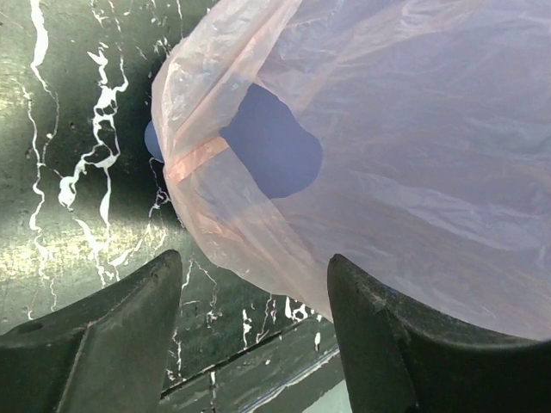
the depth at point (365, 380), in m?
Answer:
Approximately 0.093 m
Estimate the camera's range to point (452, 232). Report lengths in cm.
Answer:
Approximately 11.9 cm
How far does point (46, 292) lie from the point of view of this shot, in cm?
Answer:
Approximately 24.6 cm
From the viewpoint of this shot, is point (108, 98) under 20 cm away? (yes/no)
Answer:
No
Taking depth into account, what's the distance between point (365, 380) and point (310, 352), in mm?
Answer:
Approximately 408 mm
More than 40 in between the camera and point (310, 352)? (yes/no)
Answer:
No
